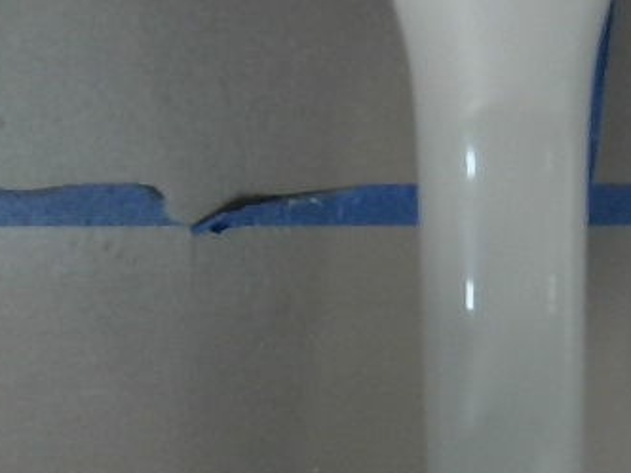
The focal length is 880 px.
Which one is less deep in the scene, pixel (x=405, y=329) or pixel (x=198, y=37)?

Pixel (x=198, y=37), I think.

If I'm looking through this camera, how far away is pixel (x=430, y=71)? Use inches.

About 4.6 inches.

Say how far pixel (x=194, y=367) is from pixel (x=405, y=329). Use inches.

I'd say 2.0 inches.

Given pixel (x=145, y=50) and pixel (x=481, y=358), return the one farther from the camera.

Farther: pixel (x=145, y=50)

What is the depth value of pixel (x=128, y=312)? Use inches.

That's 8.0 inches.

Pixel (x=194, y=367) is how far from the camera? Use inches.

The camera is 8.3 inches from pixel (x=194, y=367).

